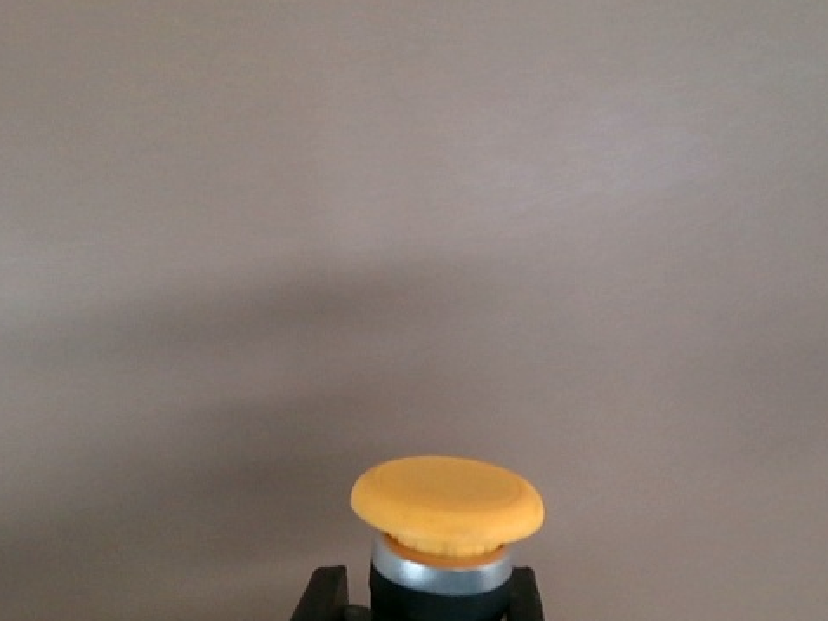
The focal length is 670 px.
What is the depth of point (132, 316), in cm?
33.2
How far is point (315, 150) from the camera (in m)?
0.320
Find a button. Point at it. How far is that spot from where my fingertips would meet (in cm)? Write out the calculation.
Where the fingertips would meet: at (423, 602), depth: about 16.4 cm
Button: at (450, 507), depth: about 13.8 cm
Forward = object depth - fingertip depth = 13.8 - 16.4 = -2.6 cm
Right of the fingertips: about 0.7 cm
Down from the fingertips: about -2.9 cm
Total distance = sqrt(forward^2 + right^2 + down^2) = sqrt((-2.6)^2 + 0.7^2 + (-2.9)^2) = 4.0 cm
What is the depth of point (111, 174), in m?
0.319
